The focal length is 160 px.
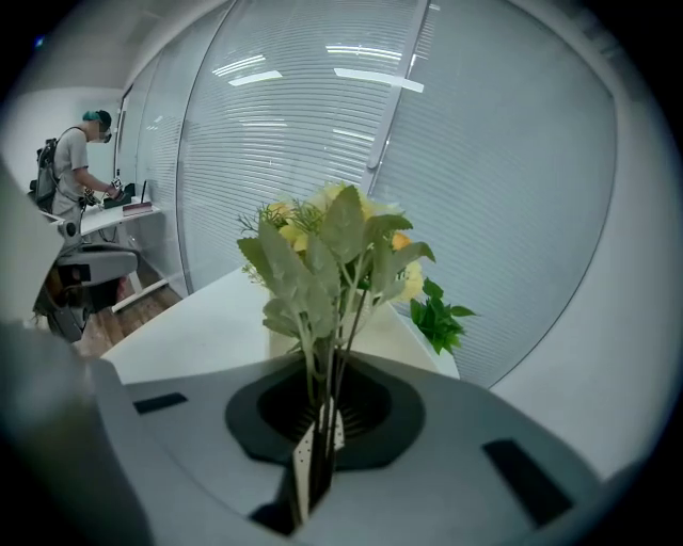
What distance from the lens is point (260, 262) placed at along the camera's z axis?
0.284 ft

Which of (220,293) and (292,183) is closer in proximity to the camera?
(220,293)

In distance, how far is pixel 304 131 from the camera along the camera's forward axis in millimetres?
433

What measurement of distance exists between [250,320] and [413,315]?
406 mm

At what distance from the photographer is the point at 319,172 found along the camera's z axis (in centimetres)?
47.9

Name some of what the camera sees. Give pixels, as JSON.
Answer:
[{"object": "person", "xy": [77, 160]}, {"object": "flowers", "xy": [331, 251]}]

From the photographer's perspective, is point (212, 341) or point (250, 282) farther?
point (250, 282)

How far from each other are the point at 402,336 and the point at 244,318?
357mm

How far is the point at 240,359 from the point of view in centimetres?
26.4

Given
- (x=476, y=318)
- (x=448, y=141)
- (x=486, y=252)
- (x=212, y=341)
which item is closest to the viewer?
(x=212, y=341)

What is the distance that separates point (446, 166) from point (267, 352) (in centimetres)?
66.7

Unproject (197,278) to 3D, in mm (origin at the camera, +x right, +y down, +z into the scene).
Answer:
(-932, 51, 881)

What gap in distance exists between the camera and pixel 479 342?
0.531 metres

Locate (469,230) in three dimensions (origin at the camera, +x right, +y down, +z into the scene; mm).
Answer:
(413, -127, 414)

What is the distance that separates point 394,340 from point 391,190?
0.415m

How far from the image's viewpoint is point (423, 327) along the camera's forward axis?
14.14 inches

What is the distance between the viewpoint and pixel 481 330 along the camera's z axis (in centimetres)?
50.9

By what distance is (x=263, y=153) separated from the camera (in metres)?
0.491
